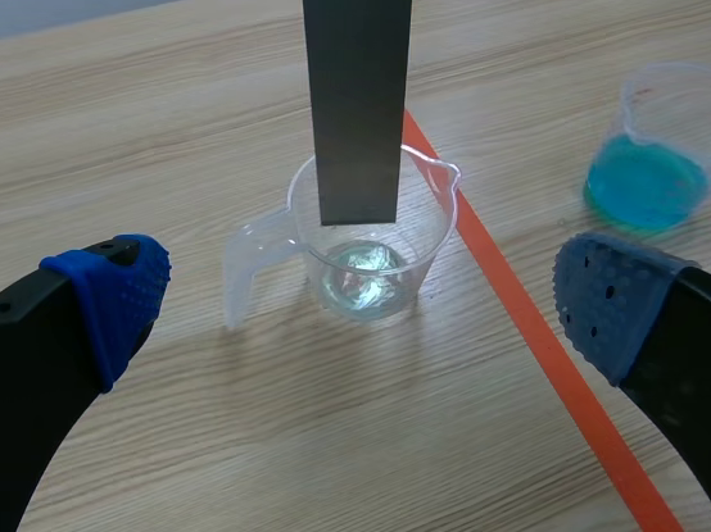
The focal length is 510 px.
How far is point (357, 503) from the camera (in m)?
0.273
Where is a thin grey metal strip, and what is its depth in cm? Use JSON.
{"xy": [357, 12], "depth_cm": 18.9}
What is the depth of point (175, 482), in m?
0.281
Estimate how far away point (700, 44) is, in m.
0.488
